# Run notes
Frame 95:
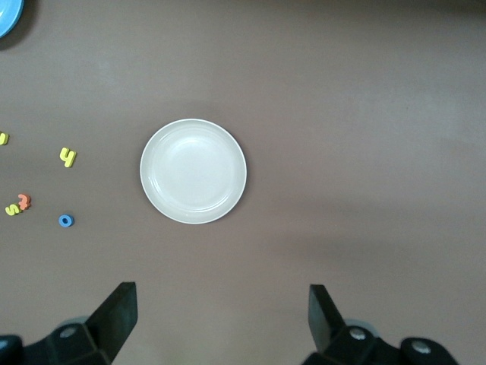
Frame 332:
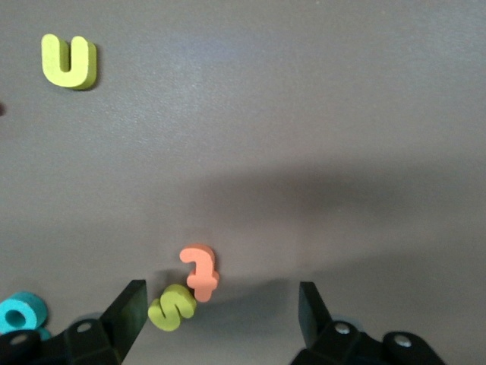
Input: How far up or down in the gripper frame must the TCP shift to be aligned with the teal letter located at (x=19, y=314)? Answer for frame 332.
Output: down 1.7cm
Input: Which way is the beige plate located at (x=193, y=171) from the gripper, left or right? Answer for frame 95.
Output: left
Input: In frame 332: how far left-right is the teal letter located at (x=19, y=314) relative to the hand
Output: left 12.1cm
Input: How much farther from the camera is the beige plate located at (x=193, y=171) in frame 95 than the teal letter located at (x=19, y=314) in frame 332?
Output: 39.9cm
